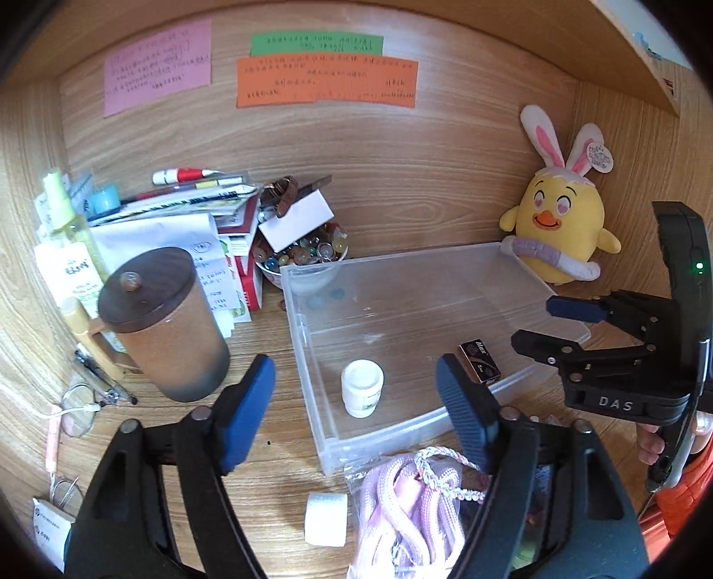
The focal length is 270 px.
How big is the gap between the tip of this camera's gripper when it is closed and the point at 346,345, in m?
0.139

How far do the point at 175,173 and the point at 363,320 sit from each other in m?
0.275

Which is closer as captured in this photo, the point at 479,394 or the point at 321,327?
the point at 479,394

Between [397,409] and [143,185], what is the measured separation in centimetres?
37.9

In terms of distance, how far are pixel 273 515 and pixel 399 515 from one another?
9.0 centimetres

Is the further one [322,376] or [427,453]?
[322,376]

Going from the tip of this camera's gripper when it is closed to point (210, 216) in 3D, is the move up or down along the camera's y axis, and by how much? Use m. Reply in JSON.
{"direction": "up", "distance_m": 0.087}

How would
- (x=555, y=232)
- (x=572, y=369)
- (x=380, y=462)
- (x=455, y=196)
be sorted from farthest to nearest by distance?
(x=455, y=196)
(x=555, y=232)
(x=380, y=462)
(x=572, y=369)

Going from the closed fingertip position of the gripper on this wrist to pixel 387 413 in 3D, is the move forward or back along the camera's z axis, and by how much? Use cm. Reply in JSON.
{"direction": "forward", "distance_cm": 8.3}

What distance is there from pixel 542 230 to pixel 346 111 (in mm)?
305

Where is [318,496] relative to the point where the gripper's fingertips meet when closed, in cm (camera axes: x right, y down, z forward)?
(-2.3, 9.6, 0.4)

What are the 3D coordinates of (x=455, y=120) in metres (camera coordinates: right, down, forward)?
(0.131, -0.224, 0.298)

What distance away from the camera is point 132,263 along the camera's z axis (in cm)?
16.8

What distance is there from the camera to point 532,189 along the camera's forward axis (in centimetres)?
34.1

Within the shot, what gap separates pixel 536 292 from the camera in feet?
0.828

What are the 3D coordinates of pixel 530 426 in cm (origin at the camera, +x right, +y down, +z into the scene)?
(5.3, 4.2, 6.3)

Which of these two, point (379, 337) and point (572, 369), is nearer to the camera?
point (572, 369)

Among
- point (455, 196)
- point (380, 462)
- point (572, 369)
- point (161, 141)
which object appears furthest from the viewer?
point (455, 196)

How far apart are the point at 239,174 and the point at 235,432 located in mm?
298

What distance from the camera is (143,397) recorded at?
0.195m

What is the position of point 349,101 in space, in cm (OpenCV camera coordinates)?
(-0.9, -21.4, 26.2)

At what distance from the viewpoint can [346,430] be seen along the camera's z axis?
0.200m

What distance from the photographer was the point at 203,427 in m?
0.064

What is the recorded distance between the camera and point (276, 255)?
0.280 metres

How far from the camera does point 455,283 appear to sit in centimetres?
31.3

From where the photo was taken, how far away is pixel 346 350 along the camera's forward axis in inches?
10.37

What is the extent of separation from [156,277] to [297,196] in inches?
6.16
